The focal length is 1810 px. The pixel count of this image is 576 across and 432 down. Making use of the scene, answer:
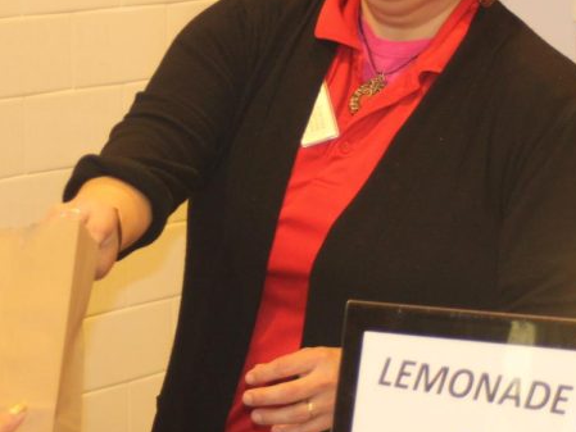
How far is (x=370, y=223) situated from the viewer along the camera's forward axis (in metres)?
2.24

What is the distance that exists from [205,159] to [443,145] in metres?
0.34

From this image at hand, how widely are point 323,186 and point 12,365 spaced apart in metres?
0.72

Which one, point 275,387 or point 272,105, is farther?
point 272,105

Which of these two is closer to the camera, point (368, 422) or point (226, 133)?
point (368, 422)

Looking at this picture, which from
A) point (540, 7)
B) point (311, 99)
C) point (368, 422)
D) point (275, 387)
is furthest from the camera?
point (540, 7)

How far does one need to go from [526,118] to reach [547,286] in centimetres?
23

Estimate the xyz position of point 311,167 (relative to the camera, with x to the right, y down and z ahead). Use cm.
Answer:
(3, -6, 234)

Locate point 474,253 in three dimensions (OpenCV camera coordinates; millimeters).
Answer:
(224, 45, 2189)

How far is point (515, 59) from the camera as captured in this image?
7.45 ft

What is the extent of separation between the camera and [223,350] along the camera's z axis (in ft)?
7.58

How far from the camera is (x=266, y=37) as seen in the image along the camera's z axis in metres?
2.44

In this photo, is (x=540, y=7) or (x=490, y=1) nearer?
(x=490, y=1)

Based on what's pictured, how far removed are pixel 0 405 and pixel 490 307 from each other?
28.6 inches

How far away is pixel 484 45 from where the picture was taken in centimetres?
231

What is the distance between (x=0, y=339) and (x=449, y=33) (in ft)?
2.89

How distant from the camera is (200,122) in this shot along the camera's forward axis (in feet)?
7.79

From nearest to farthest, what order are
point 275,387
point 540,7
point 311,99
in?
point 275,387
point 311,99
point 540,7

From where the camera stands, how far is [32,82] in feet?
12.4

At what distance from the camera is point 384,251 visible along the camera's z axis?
2.21 metres

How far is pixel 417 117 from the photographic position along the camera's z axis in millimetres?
2271

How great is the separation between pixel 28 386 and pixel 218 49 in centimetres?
86

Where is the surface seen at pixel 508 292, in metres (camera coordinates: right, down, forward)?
(0.25, 0.09, 2.10)
